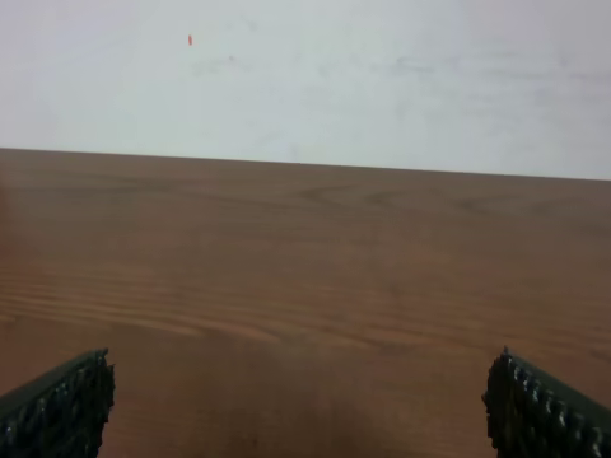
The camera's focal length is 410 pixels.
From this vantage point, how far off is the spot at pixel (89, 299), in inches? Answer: 14.0 in
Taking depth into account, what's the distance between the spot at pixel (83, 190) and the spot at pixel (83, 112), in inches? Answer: 5.6 in
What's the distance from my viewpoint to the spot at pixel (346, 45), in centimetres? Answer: 53.0 cm
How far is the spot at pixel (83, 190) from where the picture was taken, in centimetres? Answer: 52.8 cm
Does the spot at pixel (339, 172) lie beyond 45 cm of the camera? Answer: yes
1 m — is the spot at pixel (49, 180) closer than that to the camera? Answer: yes
